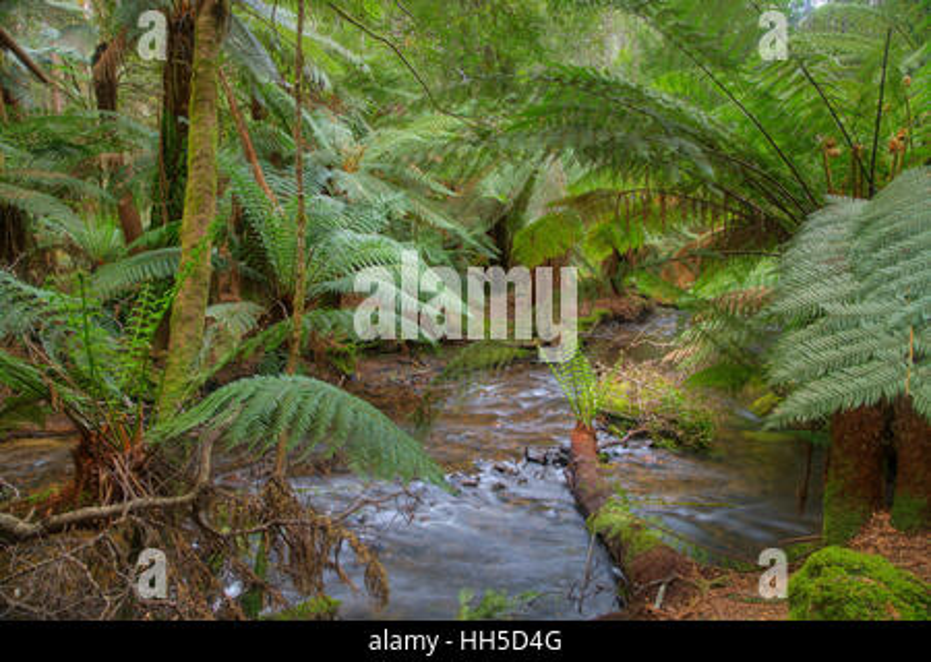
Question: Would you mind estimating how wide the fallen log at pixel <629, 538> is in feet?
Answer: 1.0

